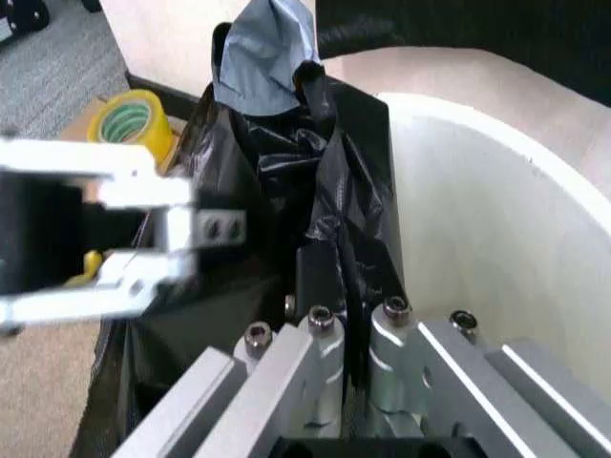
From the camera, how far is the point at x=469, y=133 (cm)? 21.2 centimetres
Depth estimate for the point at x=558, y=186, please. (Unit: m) 0.188 metres
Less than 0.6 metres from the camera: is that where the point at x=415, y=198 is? yes
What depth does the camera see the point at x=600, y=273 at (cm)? 17.6 centimetres
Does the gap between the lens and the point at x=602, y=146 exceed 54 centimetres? no
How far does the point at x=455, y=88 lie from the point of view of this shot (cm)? 36.5 centimetres
